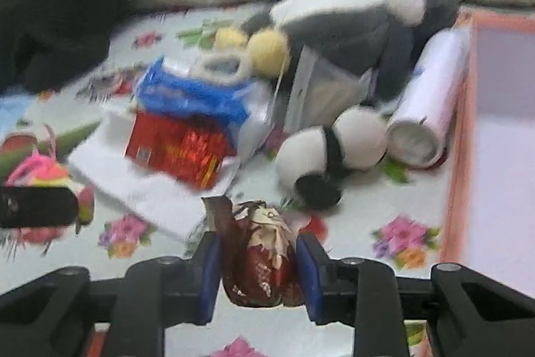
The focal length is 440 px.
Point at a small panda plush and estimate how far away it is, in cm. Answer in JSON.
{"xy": [313, 161], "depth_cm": 38.3}
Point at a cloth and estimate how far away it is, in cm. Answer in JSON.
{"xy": [36, 27], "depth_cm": 62.0}
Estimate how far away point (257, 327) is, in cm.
30.4
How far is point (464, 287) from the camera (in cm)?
8.1
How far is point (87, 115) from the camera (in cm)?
56.9
